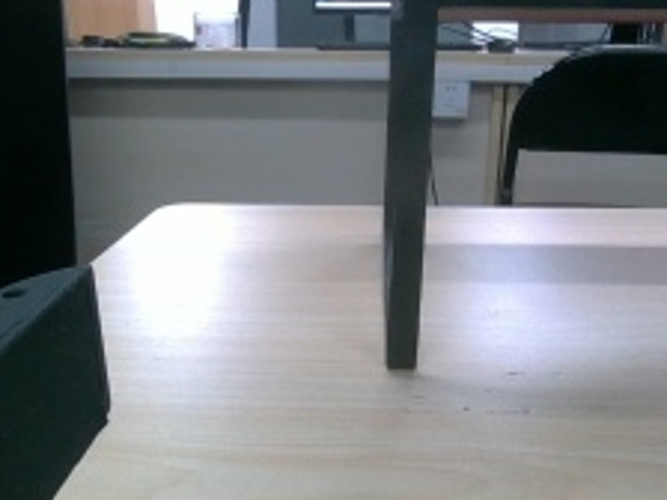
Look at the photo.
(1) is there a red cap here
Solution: no
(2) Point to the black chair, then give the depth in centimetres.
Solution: <656, 111>, 94.2 centimeters
